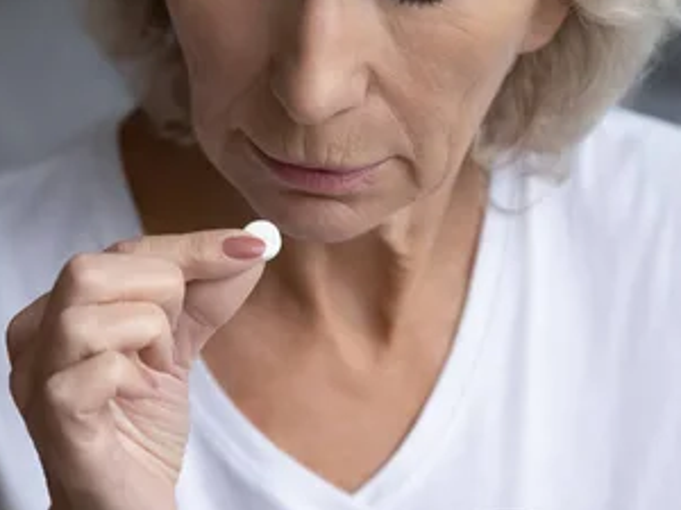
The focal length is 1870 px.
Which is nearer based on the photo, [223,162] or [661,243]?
[223,162]

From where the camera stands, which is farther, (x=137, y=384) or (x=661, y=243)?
(x=661, y=243)

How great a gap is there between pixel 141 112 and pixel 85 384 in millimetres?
402

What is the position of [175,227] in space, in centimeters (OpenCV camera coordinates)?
(-10, -2, 116)

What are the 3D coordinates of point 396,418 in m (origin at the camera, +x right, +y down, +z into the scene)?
(0.03, 0.10, 1.17)

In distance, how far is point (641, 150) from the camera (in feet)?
4.18

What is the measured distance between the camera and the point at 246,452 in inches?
44.0

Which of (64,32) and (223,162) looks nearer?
(223,162)

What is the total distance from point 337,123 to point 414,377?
0.28m

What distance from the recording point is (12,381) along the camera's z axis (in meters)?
0.89

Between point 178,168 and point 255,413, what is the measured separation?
0.16 metres

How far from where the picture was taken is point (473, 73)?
100cm

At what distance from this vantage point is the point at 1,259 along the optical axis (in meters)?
1.14

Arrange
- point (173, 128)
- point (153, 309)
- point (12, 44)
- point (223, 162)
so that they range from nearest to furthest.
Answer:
point (153, 309) → point (223, 162) → point (173, 128) → point (12, 44)

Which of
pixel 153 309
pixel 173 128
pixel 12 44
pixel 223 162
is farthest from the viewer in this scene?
pixel 12 44

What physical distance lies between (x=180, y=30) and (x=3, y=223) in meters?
0.23

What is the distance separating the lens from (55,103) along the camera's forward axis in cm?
218

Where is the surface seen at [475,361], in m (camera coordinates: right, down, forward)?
(0.08, 0.07, 1.19)

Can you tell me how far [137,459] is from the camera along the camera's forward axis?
893 millimetres

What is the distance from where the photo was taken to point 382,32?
954 millimetres

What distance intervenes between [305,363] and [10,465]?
20 centimetres

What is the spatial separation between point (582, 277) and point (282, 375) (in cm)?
21

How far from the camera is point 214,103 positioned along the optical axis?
99 centimetres
